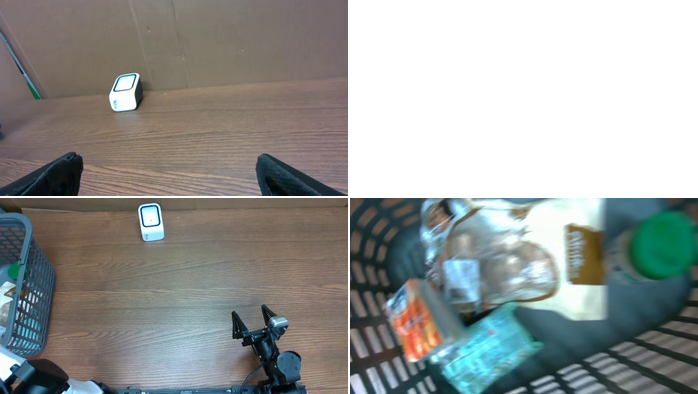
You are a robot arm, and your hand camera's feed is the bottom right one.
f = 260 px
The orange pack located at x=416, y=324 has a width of 5.8 cm.
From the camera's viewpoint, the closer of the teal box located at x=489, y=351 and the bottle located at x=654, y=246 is the bottle.
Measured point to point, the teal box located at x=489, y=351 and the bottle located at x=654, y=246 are 21.3 cm apart.
